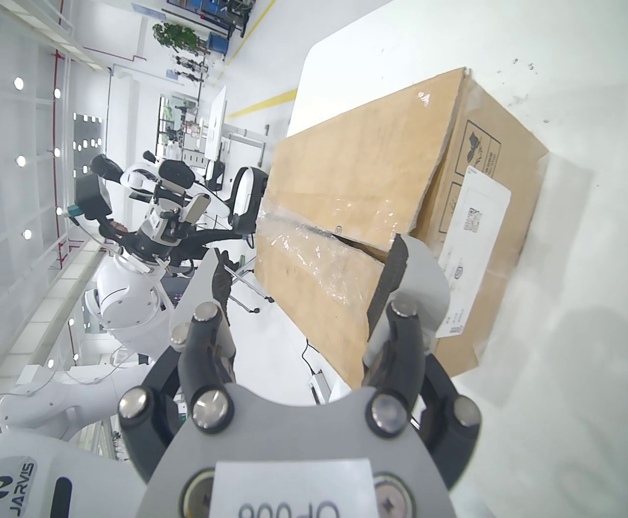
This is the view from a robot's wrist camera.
As seen in the photo, which lies farther from the camera: pixel (305, 35) or pixel (471, 278)? Reply in plain English.
Of the two, pixel (305, 35) and pixel (471, 278), the farther is pixel (305, 35).
Is pixel (248, 364) farther from the camera than pixel (113, 283), or is it the other way around? Reply in plain English.
Checking pixel (248, 364) against pixel (113, 283), the farther from the camera turns out to be pixel (248, 364).
Pixel (386, 45) — depth (mm)? Reply in plain English.
The range from the camera to pixel (386, 45) is 389 mm.
Is pixel (133, 109) nearer to the camera than pixel (264, 230), or the other way round? Reply in plain English.
The nearer to the camera, of pixel (264, 230) and pixel (133, 109), is pixel (264, 230).
Can you estimate how far pixel (471, 278) is from pixel (133, 109) (mm)? Reply in plain English.
Straight-line distance, pixel (133, 109) to pixel (471, 278): 7817 mm.
Estimate, in the real 3D scene, the distance from pixel (386, 45) to pixel (113, 283). In mm, please. Reply in plain English.
Between pixel (386, 45) and pixel (113, 283), the distance is 607 mm.
If you measured straight from pixel (264, 230) to pixel (248, 364) with a ruler, what would you get (mm)? Reply in plain English.
From pixel (264, 230) to pixel (248, 364) it is 2748 mm.
